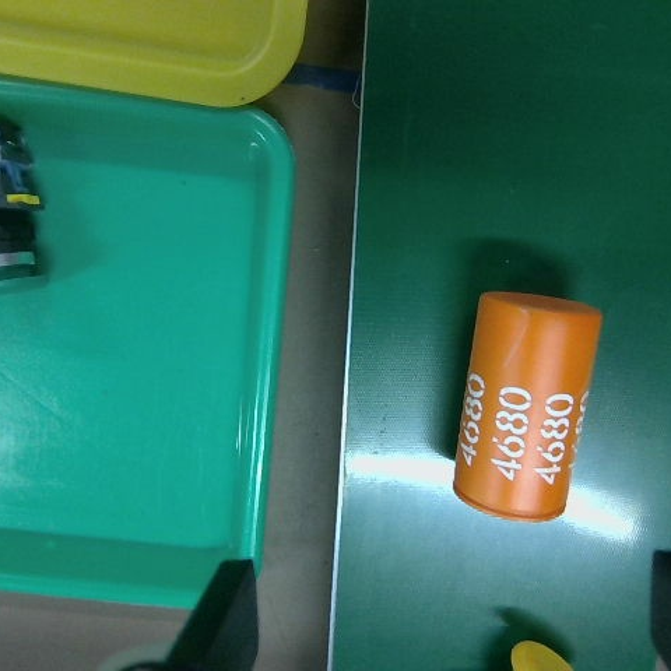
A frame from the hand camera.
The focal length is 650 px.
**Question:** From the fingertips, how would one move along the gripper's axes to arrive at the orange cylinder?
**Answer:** right 0.033m, up 0.046m and forward 0.066m

